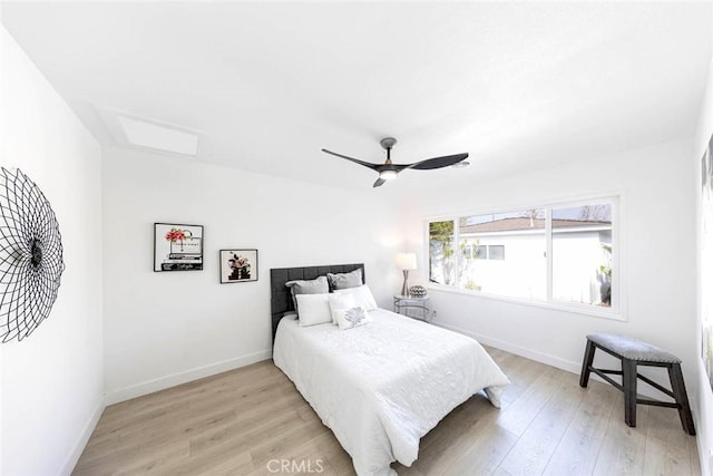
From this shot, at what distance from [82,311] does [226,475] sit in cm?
155

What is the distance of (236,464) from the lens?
1.61m

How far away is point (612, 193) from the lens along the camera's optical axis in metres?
2.48

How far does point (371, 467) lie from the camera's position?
142cm

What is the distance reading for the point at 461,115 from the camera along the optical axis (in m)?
1.77

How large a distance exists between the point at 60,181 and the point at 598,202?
4611mm

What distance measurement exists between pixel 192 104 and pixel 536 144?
2.87 m

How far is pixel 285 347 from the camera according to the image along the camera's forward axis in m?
2.70

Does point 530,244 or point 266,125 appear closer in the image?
point 266,125

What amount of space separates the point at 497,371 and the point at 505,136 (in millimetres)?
2072

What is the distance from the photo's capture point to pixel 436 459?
1.63 meters

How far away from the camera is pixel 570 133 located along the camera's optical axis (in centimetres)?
205

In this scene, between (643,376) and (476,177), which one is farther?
(476,177)

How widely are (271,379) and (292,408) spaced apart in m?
0.57

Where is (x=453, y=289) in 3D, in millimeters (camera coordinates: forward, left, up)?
(3926, -1584, -833)

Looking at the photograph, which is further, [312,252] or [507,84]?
[312,252]

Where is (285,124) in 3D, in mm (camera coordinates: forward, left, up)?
(1871, 548, 880)

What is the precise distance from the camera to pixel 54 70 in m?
1.30

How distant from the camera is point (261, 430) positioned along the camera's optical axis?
6.22ft

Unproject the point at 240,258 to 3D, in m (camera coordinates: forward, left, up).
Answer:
(2.88, 1.39, -0.24)

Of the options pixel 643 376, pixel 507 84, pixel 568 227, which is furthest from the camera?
pixel 568 227

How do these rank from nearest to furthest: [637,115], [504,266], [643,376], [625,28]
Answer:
[625,28] < [637,115] < [643,376] < [504,266]

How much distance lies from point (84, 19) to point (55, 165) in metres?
0.92
